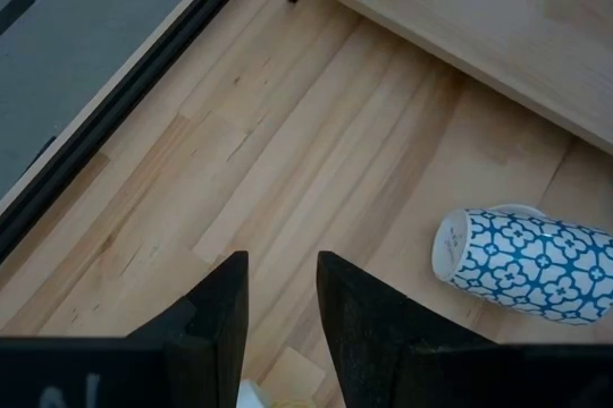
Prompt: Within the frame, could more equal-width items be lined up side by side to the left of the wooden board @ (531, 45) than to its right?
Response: yes

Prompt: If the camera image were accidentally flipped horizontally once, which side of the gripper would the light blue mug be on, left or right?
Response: left

